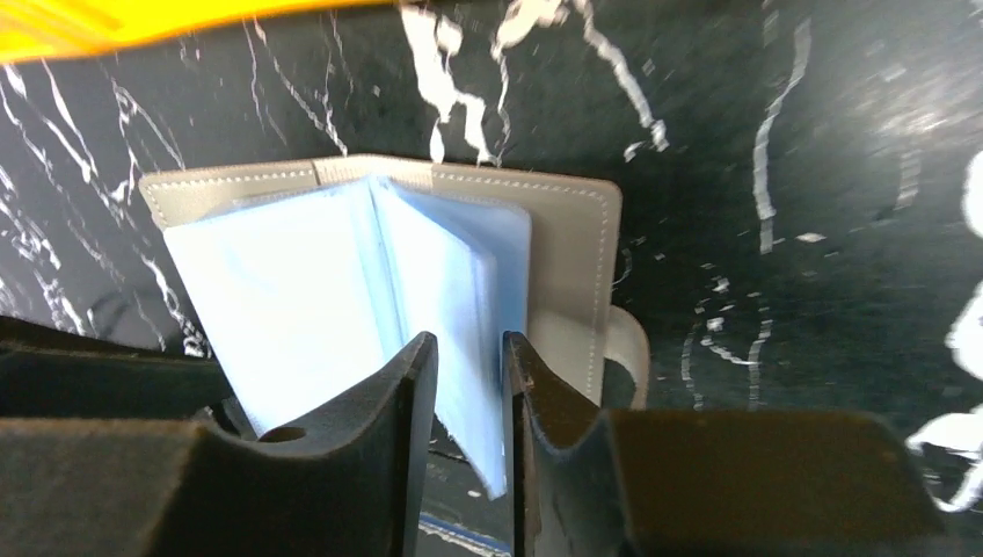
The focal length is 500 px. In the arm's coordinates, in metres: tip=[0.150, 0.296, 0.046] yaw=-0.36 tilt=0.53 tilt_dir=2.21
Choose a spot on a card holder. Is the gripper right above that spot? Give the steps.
Card holder: pixel (582, 331)
Spot straight below the gripper: (465, 343)
Error right in the picture ≈ 0.028 m
Error up in the picture ≈ -0.009 m (measured in the arm's xy plane; from this camera angle, the point appears above the landing spot)
Picture right, in the arm's axes = (cos(yaw), sin(yaw)) = (cos(-0.36), sin(-0.36)) = (0.936, -0.352)
Picture up, in the arm's axes = (-sin(yaw), cos(yaw)) = (0.352, 0.936)
Move = error right × picture right + error up × picture up = 0.028 × (0.936, -0.352) + (-0.009) × (0.352, 0.936) = (0.023, -0.018) m
Goal = tip + move = (0.150, 0.296) + (0.023, -0.018) = (0.173, 0.278) m
Distance to move = √(0.023² + (-0.018)²) = 0.029 m
Lined up (within 0.02 m)? 0.029 ≥ 0.02, so no
